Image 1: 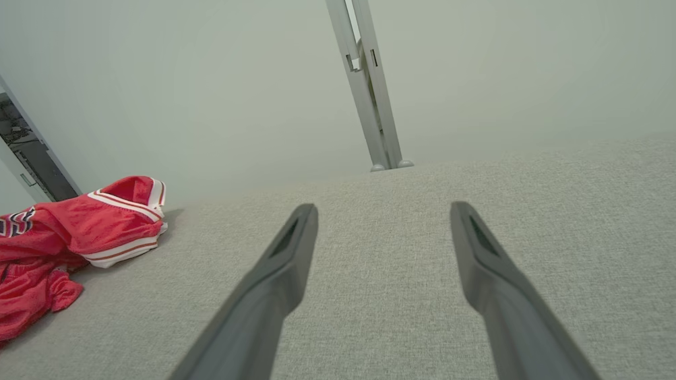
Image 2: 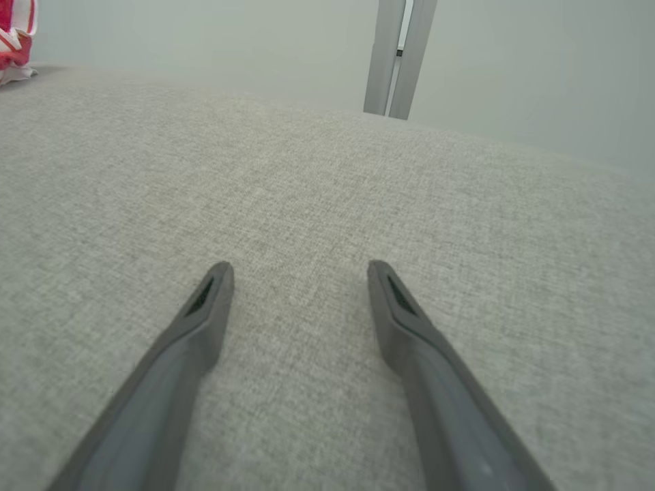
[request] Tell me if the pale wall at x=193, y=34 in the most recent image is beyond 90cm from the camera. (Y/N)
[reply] N
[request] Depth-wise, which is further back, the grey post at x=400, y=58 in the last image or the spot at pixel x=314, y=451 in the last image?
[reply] the grey post at x=400, y=58 in the last image
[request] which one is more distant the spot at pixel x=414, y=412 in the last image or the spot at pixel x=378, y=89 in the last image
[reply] the spot at pixel x=378, y=89 in the last image
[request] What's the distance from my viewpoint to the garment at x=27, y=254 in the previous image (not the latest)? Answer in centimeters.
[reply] around 42.6cm
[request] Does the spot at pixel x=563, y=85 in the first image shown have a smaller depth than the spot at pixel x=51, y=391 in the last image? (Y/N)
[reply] N
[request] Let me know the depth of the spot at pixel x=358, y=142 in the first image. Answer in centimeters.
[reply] around 80.6cm
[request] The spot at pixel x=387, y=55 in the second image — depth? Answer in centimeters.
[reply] around 52.6cm
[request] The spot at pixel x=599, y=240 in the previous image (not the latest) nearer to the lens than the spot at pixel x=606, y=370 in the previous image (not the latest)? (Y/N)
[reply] N
